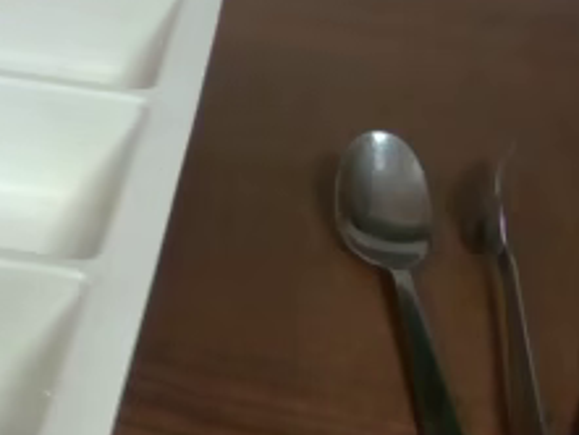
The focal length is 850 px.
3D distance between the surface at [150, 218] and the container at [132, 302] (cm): 4
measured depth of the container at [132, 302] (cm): 24
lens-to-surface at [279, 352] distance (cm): 31
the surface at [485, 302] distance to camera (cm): 35
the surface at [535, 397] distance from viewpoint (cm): 31
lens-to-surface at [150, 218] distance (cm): 27
